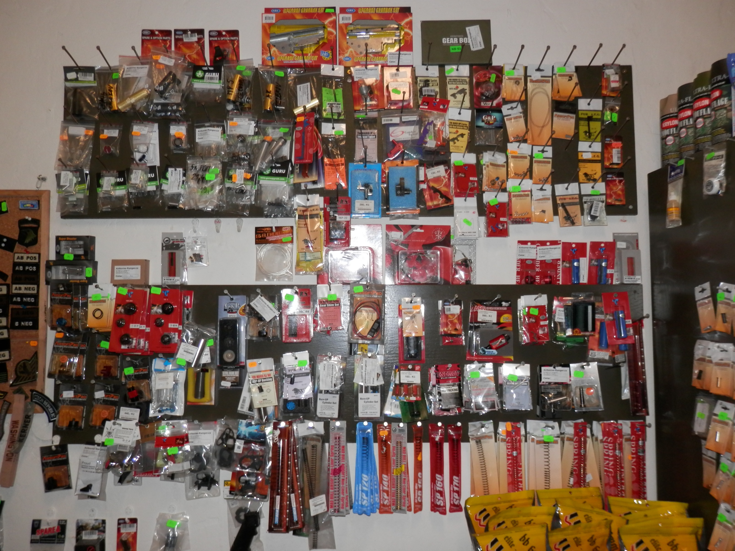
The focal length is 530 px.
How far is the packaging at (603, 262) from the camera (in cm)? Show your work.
Endpoints: (602, 241), (600, 283)
Real size ≈ 11.1 cm
Size in the image = sqrt((602 - 600)^2 + (283 - 241)^2) = 42 px
Depth = focal length * real size / size in the image = 530 * 11.1 / 42 = 140.1 cm
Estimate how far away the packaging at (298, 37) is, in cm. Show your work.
Endpoints: (261, 37), (336, 37)
Real size ≈ 19.8 cm
Size in the image = 336 - 261 = 75 px
Depth = focal length * real size / size in the image = 530 * 19.8 / 75 = 139.9 cm
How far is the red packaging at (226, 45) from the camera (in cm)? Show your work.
Endpoints: (224, 30), (224, 63)
Real size ≈ 9.0 cm
Size in the image = 63 - 30 = 33 px
Depth = focal length * real size / size in the image = 530 * 9.0 / 33 = 144.5 cm
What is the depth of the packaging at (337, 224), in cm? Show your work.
Endpoints: (338, 196), (338, 246)
Real size ≈ 12.9 cm
Size in the image = 246 - 196 = 50 px
Depth = focal length * real size / size in the image = 530 * 12.9 / 50 = 136.7 cm
